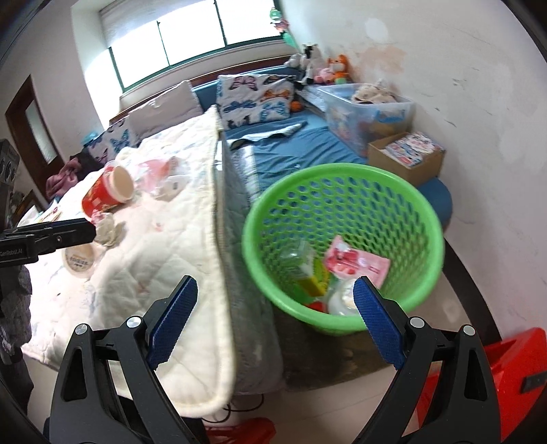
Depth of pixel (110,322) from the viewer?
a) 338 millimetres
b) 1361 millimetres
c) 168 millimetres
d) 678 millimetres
c) 168 millimetres
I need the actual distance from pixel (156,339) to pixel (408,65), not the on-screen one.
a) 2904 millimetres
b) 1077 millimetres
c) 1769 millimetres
b) 1077 millimetres
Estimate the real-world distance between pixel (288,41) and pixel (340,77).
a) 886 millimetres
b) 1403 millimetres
a) 886 millimetres
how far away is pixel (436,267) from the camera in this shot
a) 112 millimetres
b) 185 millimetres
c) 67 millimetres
b) 185 millimetres
